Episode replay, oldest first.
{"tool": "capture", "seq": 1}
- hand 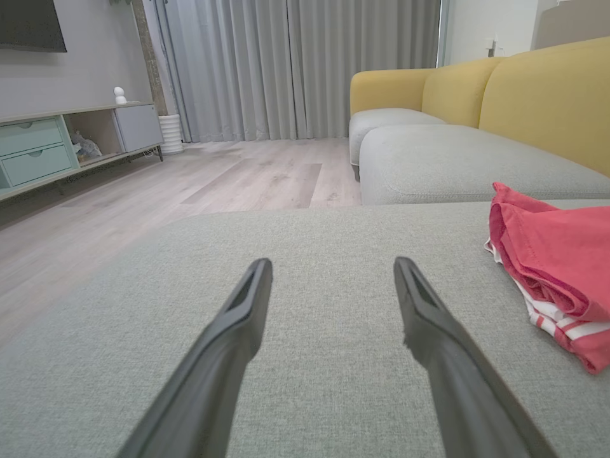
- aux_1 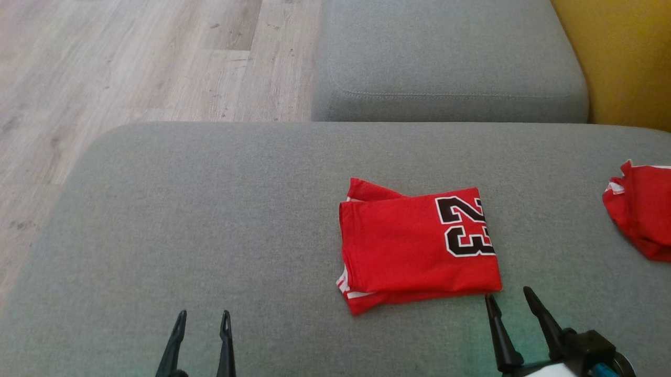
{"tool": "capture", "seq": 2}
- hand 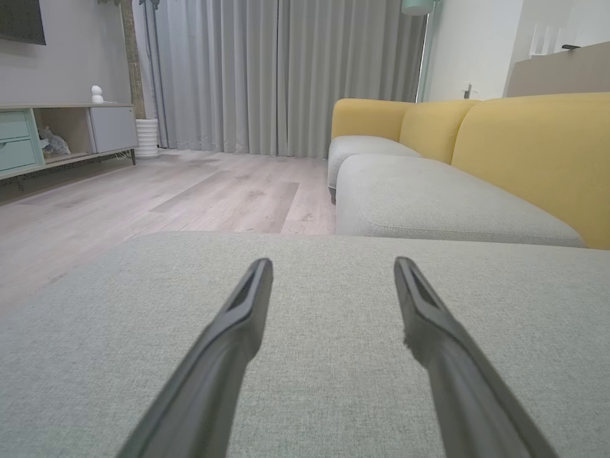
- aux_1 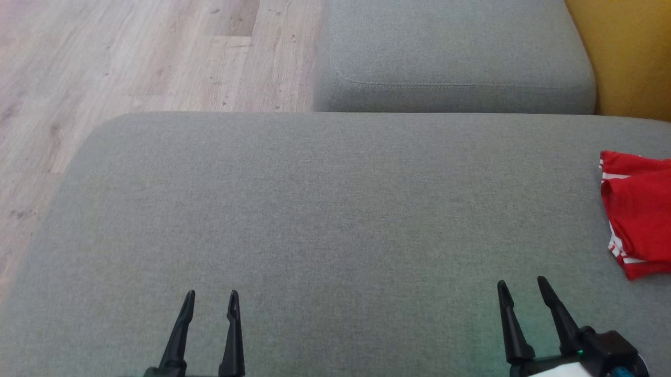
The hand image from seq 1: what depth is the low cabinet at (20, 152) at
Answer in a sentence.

The estimated depth of the low cabinet at (20, 152) from the camera is 1.65 meters.

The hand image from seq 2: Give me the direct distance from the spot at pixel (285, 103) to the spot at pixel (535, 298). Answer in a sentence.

Measured point to point, the spot at pixel (285, 103) and the spot at pixel (535, 298) are 3.58 meters apart.

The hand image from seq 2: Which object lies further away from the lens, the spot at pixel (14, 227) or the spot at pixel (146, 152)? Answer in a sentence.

Given the spot at pixel (14, 227) and the spot at pixel (146, 152), the farther one from the lens is the spot at pixel (146, 152).

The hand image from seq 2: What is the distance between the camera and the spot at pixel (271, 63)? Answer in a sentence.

Relative to the camera, the spot at pixel (271, 63) sits at a depth of 3.42 meters.

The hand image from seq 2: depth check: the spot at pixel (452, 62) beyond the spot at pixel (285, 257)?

yes

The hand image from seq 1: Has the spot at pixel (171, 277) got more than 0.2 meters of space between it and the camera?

yes

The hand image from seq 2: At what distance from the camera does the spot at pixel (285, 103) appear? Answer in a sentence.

The spot at pixel (285, 103) appears at a camera distance of 3.54 meters.

